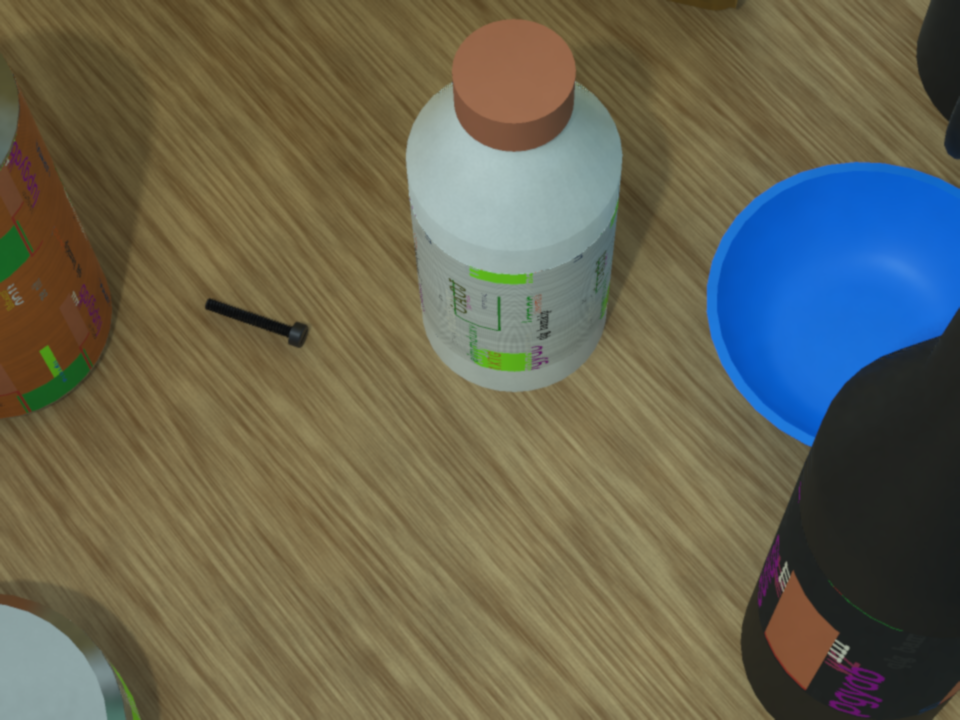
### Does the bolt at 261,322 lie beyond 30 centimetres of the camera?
yes

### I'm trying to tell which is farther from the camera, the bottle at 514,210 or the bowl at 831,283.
The bowl is the farther one.

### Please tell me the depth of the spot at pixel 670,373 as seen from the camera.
About 54.1 centimetres.

